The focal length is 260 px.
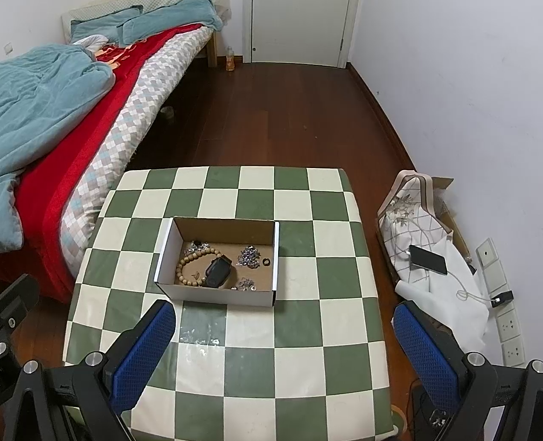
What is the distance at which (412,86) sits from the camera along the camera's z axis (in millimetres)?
1106

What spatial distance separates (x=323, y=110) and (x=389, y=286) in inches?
47.10

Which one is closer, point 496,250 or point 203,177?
point 203,177

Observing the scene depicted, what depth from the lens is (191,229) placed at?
0.45 metres

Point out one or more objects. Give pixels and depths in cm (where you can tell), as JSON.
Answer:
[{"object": "small white cardboard box", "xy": [218, 298], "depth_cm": 38.7}, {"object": "small dark ring", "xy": [265, 262]}, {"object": "green-and-white checkered table", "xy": [329, 279], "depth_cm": 44.2}, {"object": "wooden bead bracelet", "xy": [192, 262]}, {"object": "black watch", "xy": [218, 272], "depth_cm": 38.9}]

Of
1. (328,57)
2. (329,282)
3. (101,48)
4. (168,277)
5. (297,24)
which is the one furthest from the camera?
(328,57)

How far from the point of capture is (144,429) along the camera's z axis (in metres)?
0.27

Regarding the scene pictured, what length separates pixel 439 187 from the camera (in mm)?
813

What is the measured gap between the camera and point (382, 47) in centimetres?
135.5

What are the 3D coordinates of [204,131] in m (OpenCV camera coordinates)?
(-0.389, -0.512, 1.419)

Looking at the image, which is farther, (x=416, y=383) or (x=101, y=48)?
(x=101, y=48)

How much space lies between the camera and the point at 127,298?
40.5 cm

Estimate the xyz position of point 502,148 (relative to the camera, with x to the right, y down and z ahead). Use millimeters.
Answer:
(741, -243, 581)

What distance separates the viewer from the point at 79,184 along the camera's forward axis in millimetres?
527

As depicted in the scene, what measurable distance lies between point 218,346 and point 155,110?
32.96 inches

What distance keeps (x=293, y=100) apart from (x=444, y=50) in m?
1.06

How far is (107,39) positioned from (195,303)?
2.11 m

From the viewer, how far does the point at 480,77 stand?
0.62 metres
